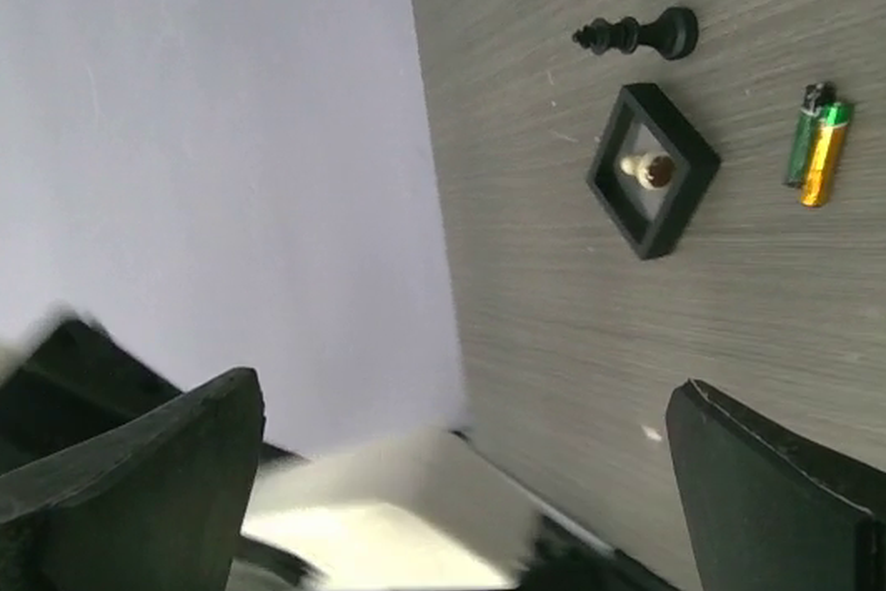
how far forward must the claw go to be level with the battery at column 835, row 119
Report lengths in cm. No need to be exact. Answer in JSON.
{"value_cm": 15}
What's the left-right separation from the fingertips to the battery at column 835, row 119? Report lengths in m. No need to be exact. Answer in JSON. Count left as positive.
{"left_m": -0.14}
